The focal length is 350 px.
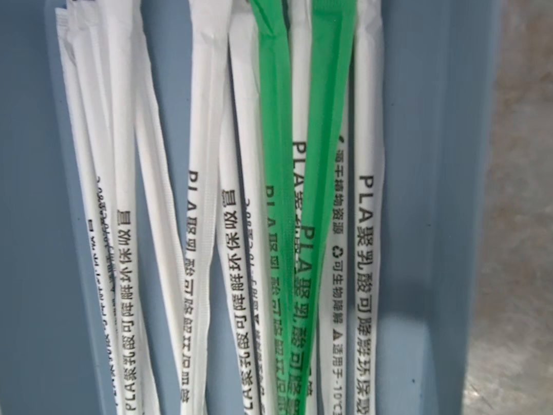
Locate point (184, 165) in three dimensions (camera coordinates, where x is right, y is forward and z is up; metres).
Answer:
(-0.035, 0.146, 0.015)

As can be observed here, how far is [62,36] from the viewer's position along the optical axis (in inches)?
6.54

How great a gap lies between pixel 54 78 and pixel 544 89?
19.4cm

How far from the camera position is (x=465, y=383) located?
11.0 cm

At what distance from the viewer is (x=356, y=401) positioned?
0.125 m

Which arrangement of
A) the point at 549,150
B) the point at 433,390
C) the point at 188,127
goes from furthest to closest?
the point at 188,127
the point at 433,390
the point at 549,150

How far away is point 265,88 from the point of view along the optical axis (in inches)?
4.72

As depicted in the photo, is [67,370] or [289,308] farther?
[67,370]

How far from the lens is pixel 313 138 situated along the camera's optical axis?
11.5 cm

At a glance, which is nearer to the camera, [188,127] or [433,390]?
[433,390]

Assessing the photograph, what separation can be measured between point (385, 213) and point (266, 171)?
4.4 cm

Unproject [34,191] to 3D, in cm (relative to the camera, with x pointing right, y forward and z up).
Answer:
(-10.4, 17.1, 0.5)

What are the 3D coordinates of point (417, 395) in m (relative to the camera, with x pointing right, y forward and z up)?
(0.053, 0.118, -0.066)

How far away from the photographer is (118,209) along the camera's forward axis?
6.13 inches

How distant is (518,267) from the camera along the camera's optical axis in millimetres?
99

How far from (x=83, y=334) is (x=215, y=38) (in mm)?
150

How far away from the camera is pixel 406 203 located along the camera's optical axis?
0.113 meters

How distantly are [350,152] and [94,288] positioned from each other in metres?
0.145

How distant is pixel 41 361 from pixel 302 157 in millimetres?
152

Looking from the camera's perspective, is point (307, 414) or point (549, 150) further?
point (307, 414)

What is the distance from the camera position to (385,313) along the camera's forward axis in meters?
0.120

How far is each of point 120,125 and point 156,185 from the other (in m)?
0.024

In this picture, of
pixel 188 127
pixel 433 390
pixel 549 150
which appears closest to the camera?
pixel 549 150
